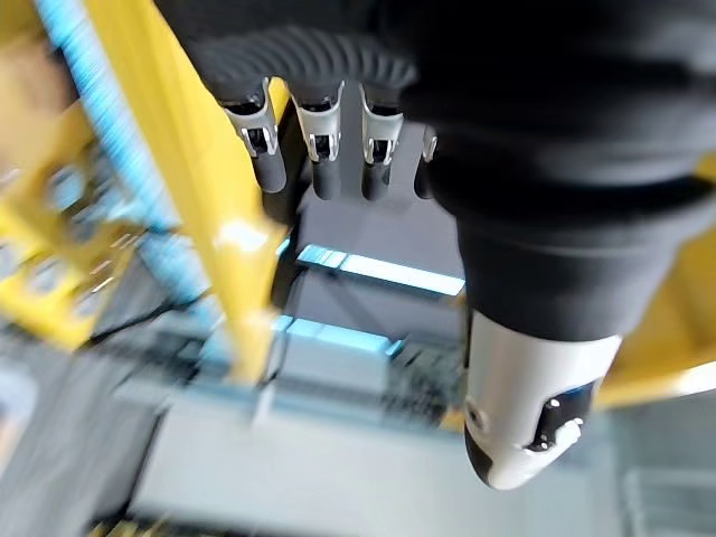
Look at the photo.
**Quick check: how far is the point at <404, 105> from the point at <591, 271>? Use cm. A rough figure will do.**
Around 5 centimetres.

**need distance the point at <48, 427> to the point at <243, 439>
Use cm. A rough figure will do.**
Around 105 centimetres.

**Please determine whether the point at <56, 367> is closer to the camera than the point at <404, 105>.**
No.

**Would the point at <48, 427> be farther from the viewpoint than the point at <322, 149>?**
Yes.

